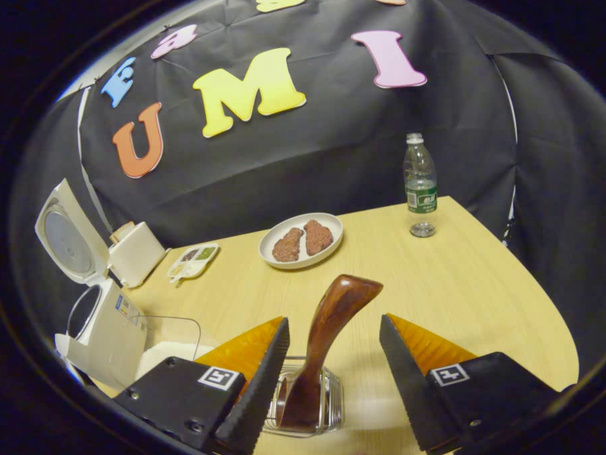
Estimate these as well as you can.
> dist the surface at x=203, y=366 to the surface at x=417, y=305?
Options: 277 mm | 141 mm
277 mm
> What's the as-the-crow-flies distance from the surface at x=246, y=140 to the surface at x=272, y=344?
Options: 949 mm | 643 mm
643 mm
> Straight-line distance, the surface at x=198, y=287 to the surface at x=239, y=230?
Options: 308 mm | 166 mm | 89 mm
308 mm
> How far away from the viewer does the surface at x=203, y=366 sit?
Options: 16 mm | 34 mm | 72 mm
72 mm
> How far into the scene is the surface at x=239, y=230, counting from the camera?
Options: 731 mm | 1209 mm
731 mm
> Which is farther from the spot the photo was taken from, the surface at x=198, y=287 or the surface at x=246, y=140?
Options: the surface at x=246, y=140 | the surface at x=198, y=287
the surface at x=246, y=140
> Hey, which is nearer the camera, the surface at x=272, y=344 or the surface at x=290, y=223?
Options: the surface at x=272, y=344 | the surface at x=290, y=223
the surface at x=272, y=344
